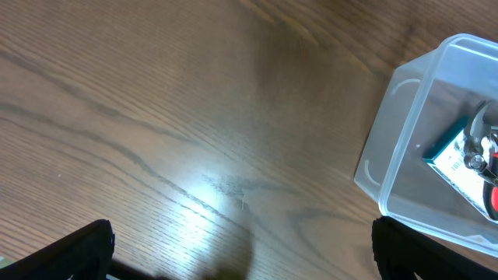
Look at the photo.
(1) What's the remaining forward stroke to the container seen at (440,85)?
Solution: 25.1cm or so.
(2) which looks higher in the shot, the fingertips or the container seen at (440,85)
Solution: The container seen at (440,85) is higher in the shot.
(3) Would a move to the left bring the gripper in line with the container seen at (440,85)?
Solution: no
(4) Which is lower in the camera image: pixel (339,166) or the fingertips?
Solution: In the camera image, the fingertips appear lower than pixel (339,166).
